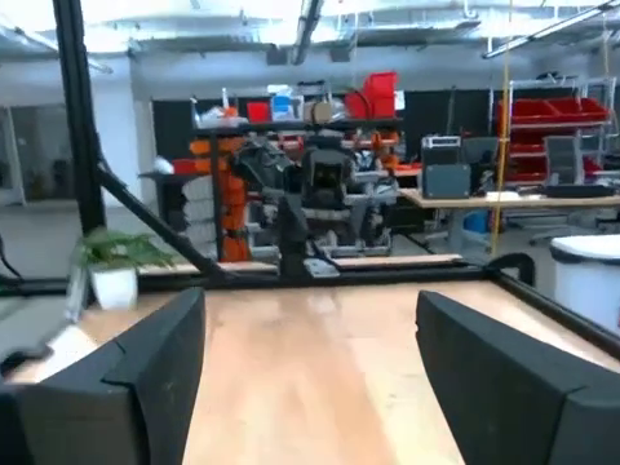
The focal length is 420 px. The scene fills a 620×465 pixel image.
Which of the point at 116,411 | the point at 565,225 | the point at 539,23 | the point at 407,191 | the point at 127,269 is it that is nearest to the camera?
the point at 116,411

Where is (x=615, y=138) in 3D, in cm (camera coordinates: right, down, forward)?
(357.0, -110.0, 521.7)

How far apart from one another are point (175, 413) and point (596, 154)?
5272 millimetres

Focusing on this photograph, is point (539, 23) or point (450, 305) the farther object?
point (539, 23)

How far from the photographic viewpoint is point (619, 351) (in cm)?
52.3

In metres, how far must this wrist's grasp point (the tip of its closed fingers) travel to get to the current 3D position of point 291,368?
0.415

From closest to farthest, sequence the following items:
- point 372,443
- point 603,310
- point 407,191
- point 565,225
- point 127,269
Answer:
point 372,443
point 127,269
point 603,310
point 407,191
point 565,225

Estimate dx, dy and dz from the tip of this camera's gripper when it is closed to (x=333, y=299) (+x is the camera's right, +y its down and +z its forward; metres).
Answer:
(0.038, 0.094, 0.613)

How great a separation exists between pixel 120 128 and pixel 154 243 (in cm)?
495.0

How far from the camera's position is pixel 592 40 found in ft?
17.315

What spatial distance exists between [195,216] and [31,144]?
3.320m

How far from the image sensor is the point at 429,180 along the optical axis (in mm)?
2479

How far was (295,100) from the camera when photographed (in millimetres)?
2422

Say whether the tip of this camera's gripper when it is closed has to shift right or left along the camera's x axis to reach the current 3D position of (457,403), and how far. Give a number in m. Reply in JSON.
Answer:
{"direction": "right", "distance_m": 0.030}

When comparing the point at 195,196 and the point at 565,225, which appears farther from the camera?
the point at 565,225

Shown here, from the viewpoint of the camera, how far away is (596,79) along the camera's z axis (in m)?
5.207

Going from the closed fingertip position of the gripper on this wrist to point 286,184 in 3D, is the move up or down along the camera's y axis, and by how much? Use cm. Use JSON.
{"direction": "up", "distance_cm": 10.0}

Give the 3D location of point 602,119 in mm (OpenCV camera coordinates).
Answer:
(3191, -1240, 4861)

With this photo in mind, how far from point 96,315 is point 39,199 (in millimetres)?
5342

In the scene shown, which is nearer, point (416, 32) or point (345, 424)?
point (345, 424)

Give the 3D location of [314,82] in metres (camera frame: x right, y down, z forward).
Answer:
(0.042, -1.874, 5.248)

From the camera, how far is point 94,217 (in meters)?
0.721

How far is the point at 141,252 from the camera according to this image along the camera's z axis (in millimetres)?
703

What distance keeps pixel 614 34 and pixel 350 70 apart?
305.0 centimetres

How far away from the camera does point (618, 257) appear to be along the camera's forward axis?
191.0 centimetres

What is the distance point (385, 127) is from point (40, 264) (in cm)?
320.5

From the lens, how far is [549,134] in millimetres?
4911
